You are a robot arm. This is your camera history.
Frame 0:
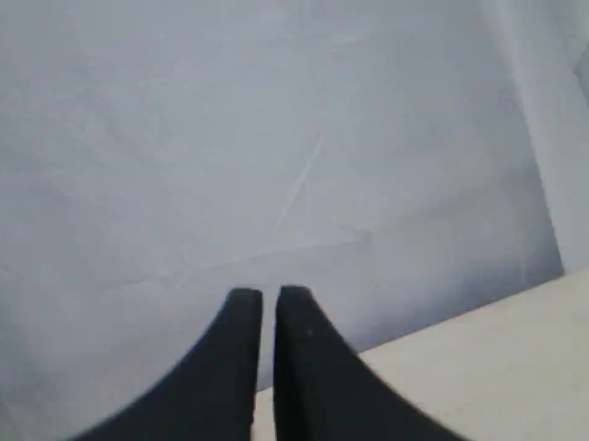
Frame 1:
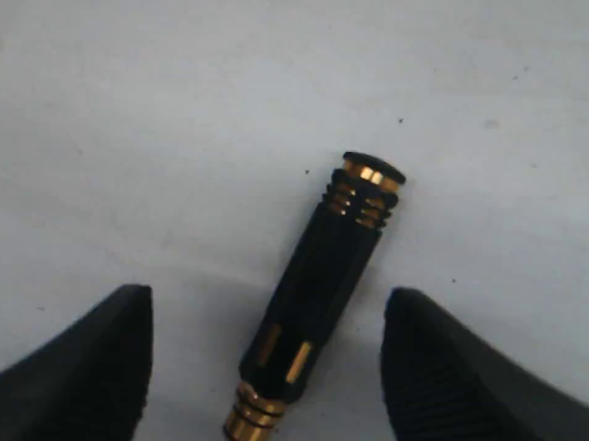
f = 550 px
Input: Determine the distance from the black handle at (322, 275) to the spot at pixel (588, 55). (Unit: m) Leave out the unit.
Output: 0.089
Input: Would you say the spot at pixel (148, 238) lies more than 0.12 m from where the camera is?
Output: Yes
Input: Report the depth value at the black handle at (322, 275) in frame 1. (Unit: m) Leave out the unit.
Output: 0.139
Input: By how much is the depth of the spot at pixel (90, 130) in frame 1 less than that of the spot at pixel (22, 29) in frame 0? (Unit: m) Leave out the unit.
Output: 0.450
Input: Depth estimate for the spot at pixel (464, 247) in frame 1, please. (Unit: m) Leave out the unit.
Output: 0.150
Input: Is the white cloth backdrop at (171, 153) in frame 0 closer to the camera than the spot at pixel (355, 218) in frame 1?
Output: No
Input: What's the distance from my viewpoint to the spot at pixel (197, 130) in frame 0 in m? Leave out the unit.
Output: 0.652
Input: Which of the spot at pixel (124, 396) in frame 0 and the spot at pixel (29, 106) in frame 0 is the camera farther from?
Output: spot at pixel (124, 396) in frame 0
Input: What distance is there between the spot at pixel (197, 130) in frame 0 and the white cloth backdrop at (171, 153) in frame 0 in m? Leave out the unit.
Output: 0.043
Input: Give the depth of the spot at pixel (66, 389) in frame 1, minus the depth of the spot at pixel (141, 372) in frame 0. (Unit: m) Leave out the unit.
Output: -0.656
